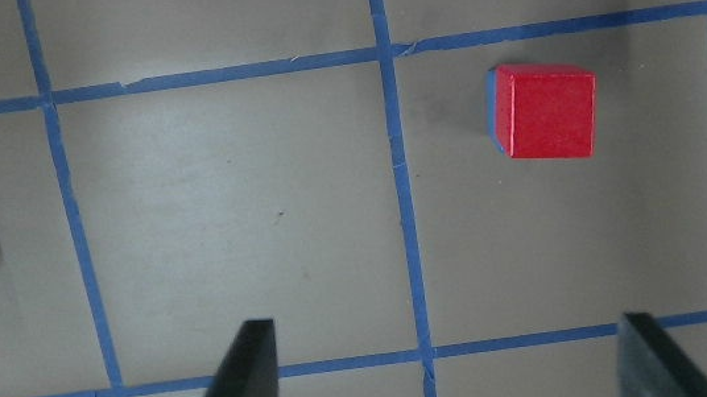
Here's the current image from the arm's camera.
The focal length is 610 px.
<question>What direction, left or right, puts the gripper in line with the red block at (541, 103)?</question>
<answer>right</answer>
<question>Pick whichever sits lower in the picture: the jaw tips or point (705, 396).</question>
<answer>In the picture, point (705, 396) appears lower than the jaw tips.</answer>
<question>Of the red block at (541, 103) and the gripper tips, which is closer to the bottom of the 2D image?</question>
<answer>The gripper tips are closer to the bottom edge than the red block at (541, 103).</answer>
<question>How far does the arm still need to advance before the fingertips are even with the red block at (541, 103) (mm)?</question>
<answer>189 millimeters from the fingertips.</answer>
